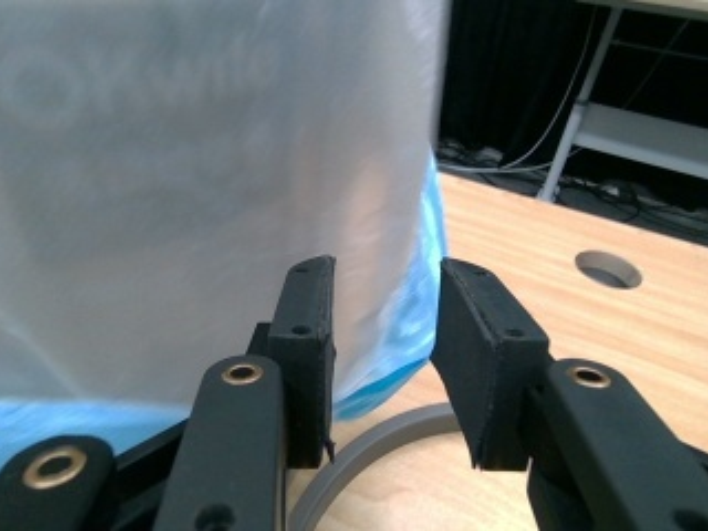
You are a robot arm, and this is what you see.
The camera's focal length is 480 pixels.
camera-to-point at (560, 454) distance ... 6 cm.
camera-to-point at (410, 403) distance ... 26 cm.
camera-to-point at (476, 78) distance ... 194 cm.
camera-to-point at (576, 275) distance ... 37 cm.
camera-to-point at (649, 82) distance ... 158 cm.
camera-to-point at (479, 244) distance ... 39 cm.
